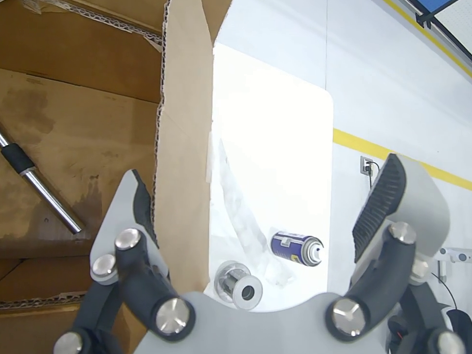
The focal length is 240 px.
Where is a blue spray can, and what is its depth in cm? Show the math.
Location: (295, 247)
Opposite edges: (294, 262), (298, 235)
Apparent size = √((298 - 294)² + (262 - 235)²) = 27 px
True size ≈ 3.9 cm
Depth = focal length · true size / apparent size = 240 · 3.9 / 27 = 34.7 cm
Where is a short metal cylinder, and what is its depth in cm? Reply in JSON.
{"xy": [238, 286], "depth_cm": 31.6}
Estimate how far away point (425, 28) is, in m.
2.513
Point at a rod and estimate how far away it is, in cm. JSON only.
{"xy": [25, 167], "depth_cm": 26.3}
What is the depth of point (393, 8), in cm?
222.5
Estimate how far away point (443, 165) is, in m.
2.068
